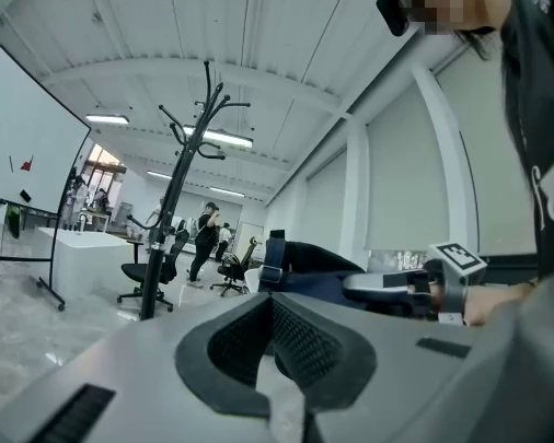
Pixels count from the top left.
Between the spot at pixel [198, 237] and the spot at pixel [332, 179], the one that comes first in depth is the spot at pixel [332, 179].
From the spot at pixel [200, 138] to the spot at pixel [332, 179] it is 7.4 feet.
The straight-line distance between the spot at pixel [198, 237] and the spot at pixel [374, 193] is 9.6 feet.
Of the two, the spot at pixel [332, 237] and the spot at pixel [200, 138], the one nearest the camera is the spot at pixel [200, 138].
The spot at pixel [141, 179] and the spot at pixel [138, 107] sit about 9.0 feet from each other.
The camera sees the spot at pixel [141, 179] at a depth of 13.7 feet.
